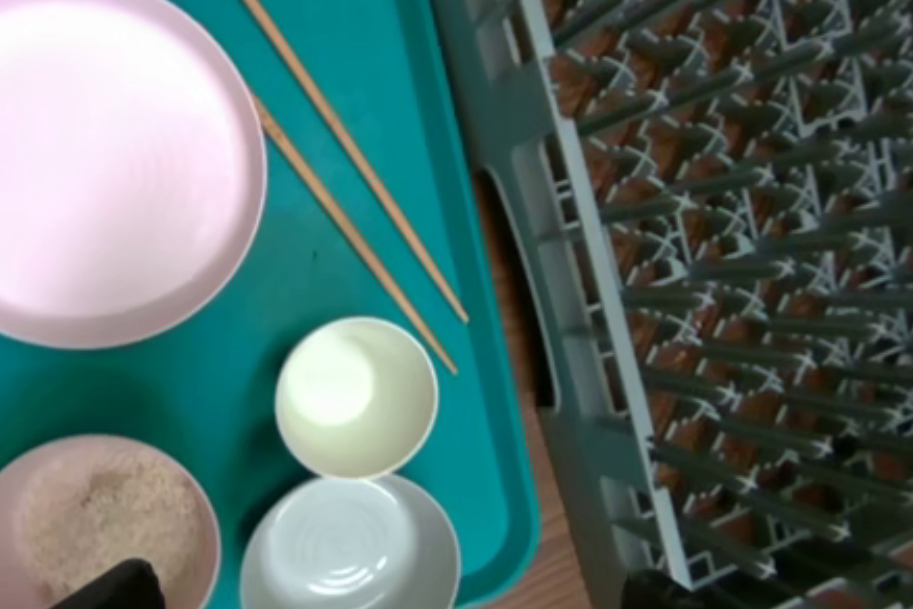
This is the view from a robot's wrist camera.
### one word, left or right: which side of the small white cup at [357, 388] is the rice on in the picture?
Left.

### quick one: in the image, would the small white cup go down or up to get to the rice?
Down.

